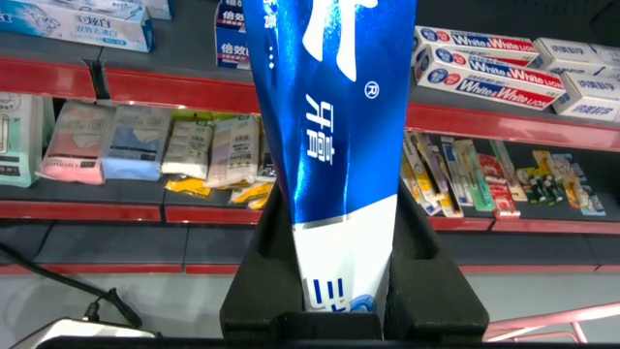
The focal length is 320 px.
point (576, 177) camera depth: 101.7 centimetres
distance camera to point (571, 270): 134.3 centimetres
farther from lens, point (80, 63) or point (455, 20): point (455, 20)
point (47, 309) distance to camera: 102.4 centimetres
depth of point (186, 145): 75.6 centimetres
measured depth of point (514, 100): 46.9 centimetres
